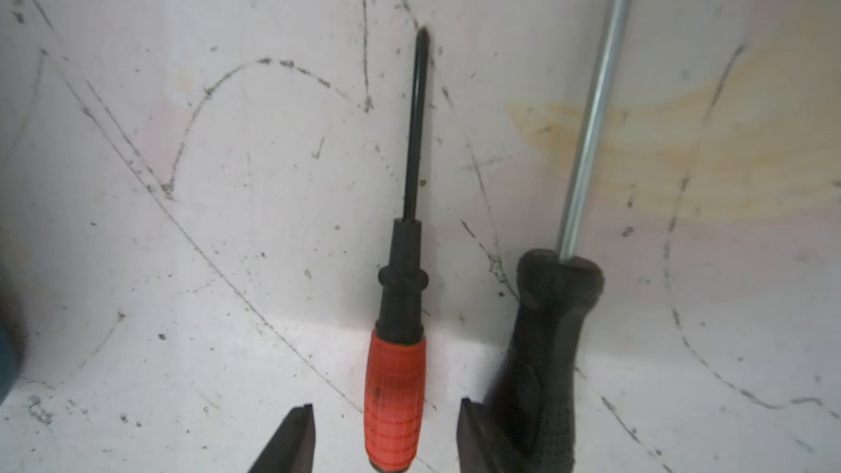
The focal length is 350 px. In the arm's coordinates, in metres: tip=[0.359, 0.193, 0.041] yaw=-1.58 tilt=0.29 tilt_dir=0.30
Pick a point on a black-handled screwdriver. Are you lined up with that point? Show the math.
Black-handled screwdriver: at (545, 352)
Going straight down, the gripper lands at: (387, 404)
Gap right in the image ~ 0.043 m
Gap up in the image ~ 0.018 m
Image right, in the arm's axes = (cos(yaw), sin(yaw)) = (cos(-1.58), sin(-1.58)) = (-0.009, -1.000)
Image up, in the arm's axes = (-sin(yaw), cos(yaw)) = (1.000, -0.009)
Move = gap right * image right + gap up * image up = 0.043 * (-0.009, -1.000) + 0.018 * (1.000, -0.009) = (0.018, -0.043) m
Target = tip + move = (0.359, 0.193) + (0.018, -0.043) = (0.377, 0.150) m
Distance to move = sqrt(0.018**2 + (-0.043)**2) = 0.047 m
Lined up (within 0.02 m)? 0.047 >= 0.02, so no
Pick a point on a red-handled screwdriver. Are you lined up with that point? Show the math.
Red-handled screwdriver: at (396, 394)
Going straight down, the gripper lands at: (387, 404)
Gap right in the image ~ 0.003 m
Gap up in the image ~ 0.003 m
Image right, in the arm's axes = (cos(yaw), sin(yaw)) = (cos(-1.58), sin(-1.58)) = (-0.009, -1.000)
Image up, in the arm's axes = (-sin(yaw), cos(yaw)) = (1.000, -0.009)
Move = gap right * image right + gap up * image up = 0.003 * (-0.009, -1.000) + 0.003 * (1.000, -0.009) = (0.003, -0.003) m
Target = tip + move = (0.359, 0.193) + (0.003, -0.003) = (0.362, 0.190) m
Distance to move = sqrt(0.003**2 + (-0.003)**2) = 0.004 m
Lined up (within 0.02 m)? 0.004 < 0.02, so yes
